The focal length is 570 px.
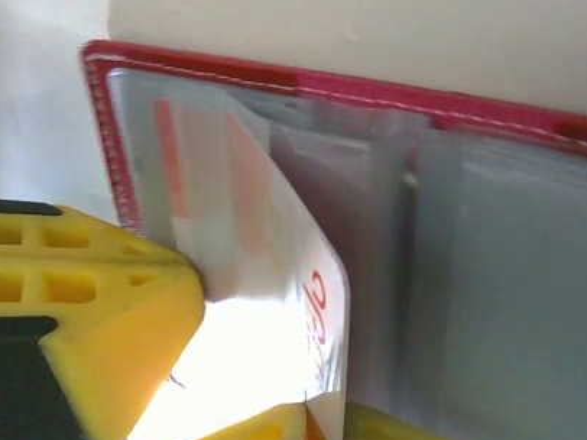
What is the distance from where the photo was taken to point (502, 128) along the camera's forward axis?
0.245 ft

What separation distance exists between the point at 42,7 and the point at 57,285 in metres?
0.068

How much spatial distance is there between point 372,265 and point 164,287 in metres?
0.048

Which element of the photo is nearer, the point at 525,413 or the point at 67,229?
the point at 525,413

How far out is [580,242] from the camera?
0.233ft

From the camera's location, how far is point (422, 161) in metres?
0.083

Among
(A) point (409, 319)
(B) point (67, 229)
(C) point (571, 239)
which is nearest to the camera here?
(C) point (571, 239)

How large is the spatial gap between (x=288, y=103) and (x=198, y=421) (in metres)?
0.125

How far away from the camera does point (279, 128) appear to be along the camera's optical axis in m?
0.096

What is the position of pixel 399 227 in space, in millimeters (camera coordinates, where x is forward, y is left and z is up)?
(89, -17, -1)

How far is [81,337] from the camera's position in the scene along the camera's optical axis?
0.102 meters

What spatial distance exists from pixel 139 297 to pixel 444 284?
6.1 centimetres

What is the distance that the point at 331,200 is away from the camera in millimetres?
95

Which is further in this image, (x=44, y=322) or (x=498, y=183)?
(x=44, y=322)

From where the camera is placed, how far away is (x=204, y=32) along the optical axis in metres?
0.106

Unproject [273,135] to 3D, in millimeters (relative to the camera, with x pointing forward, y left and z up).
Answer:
(97, 3, 14)

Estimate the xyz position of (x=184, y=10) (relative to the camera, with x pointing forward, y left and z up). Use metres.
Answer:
(0.107, 0.020, 0.039)

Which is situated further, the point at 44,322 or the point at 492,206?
the point at 44,322

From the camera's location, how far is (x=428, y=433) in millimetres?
77

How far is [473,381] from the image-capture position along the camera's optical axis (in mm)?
94

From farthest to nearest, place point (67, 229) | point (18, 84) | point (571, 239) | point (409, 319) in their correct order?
point (18, 84)
point (67, 229)
point (409, 319)
point (571, 239)
